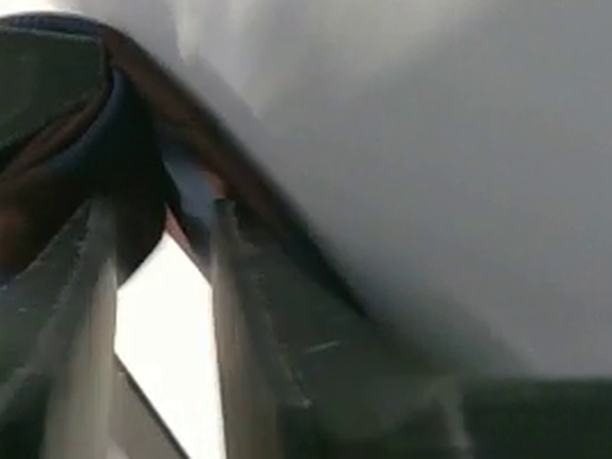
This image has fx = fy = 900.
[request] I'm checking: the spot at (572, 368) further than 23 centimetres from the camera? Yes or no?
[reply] No.
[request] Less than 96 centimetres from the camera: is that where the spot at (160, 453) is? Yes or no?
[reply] Yes.
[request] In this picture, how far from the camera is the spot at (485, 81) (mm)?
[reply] 89 millimetres.
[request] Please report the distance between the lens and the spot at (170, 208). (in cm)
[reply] 17.4 centimetres.
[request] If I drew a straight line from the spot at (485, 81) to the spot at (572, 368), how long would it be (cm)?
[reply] 3.6 centimetres.
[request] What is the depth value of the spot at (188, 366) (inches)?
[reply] 10.4 inches.
